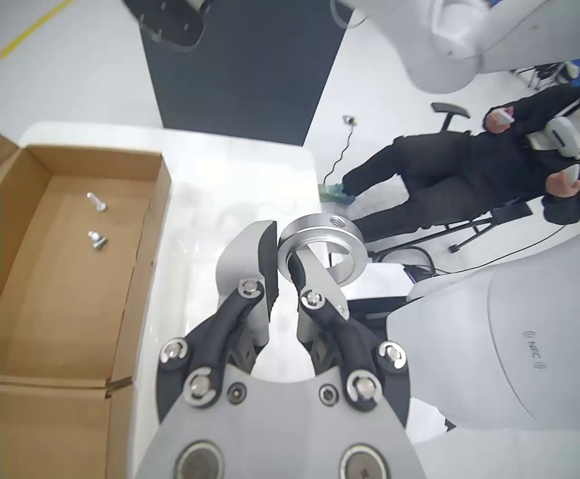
Query: Which is at a greater distance from the camera, point (357, 346) or point (390, 187)?
Result: point (390, 187)
Query: closest to cam between point (124, 33) and point (52, 110)?
Result: point (52, 110)
Query: Is point (439, 305) farther from the camera than point (312, 69), or is it the other way around?
Result: point (312, 69)
Query: distance from camera to point (84, 184)? Report lengths in centimeters. Round it. Just the number.
Result: 36
Query: Give an estimate of the distance between point (124, 33) and point (357, 346). Report lengths in centimeters. Round it. Just the number.
Result: 294
Query: Not the pixel distance, the real one: how far is point (439, 305) from point (84, 184)? Report lengths in centimeters. Round it. Just the number.
Result: 61
Query: If you measured straight from point (390, 187) to point (312, 69) with a ruler, what would you get? Report lengths in centimeters. Round it. Just the number.
Result: 104
